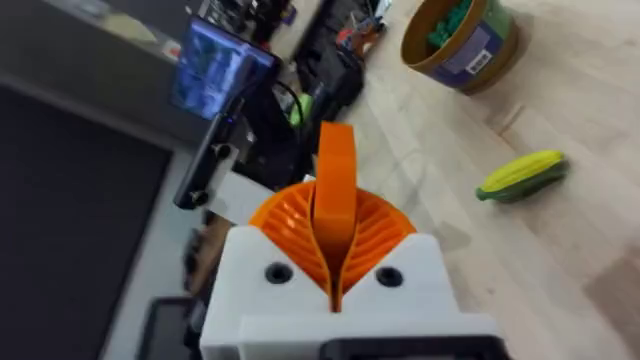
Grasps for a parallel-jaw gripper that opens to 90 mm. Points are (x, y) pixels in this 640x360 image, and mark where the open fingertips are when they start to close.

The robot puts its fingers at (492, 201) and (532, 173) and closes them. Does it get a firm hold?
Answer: No

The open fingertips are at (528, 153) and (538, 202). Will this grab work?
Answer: Yes

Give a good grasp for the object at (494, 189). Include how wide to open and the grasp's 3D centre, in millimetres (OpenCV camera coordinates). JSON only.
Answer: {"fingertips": [[535, 143], [552, 202]], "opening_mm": 74, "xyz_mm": [228, -3, 380]}

